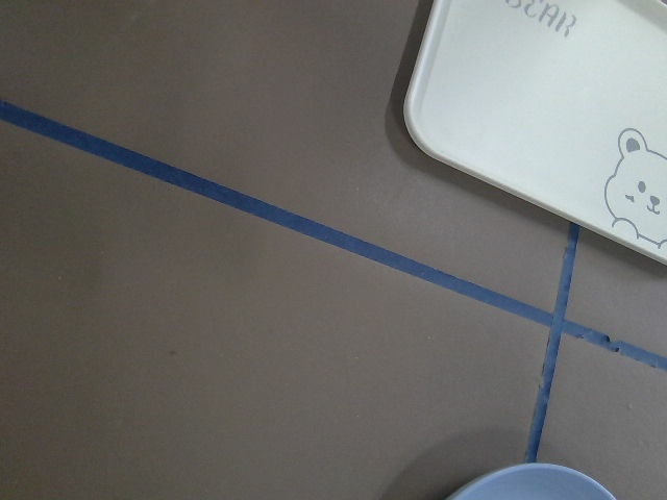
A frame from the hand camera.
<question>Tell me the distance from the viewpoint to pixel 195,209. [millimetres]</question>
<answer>Roughly 275 millimetres</answer>
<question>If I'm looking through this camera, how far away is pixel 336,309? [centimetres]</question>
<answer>Roughly 29.5 centimetres</answer>
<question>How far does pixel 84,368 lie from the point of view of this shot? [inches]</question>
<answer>Roughly 9.8 inches</answer>
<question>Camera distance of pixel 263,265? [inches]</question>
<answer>Roughly 11.2 inches</answer>
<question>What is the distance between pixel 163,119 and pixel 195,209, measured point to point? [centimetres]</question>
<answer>Roughly 5.5 centimetres</answer>
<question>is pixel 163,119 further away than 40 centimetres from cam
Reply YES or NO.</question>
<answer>NO</answer>
